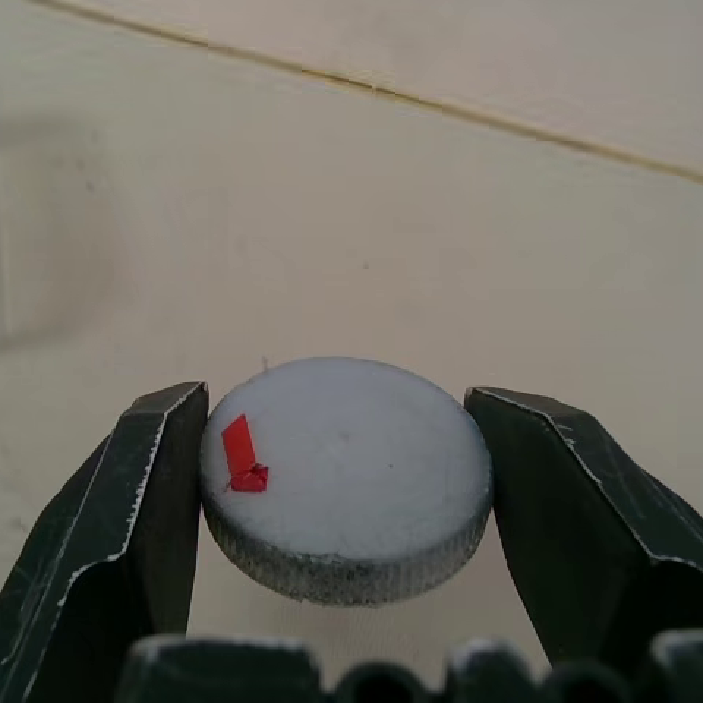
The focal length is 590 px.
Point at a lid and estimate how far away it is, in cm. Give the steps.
Position in the image: (347, 475)
Edge pixels: (201, 481), (491, 481)
Apparent size = 491 - 201 = 290 px
Actual size ~ 4.2 cm
Distance = focal length * actual size / apparent size = 590 * 4.2 / 290 = 8.5 cm
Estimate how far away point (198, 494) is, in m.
0.087
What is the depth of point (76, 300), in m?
0.160
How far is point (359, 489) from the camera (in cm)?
8.0
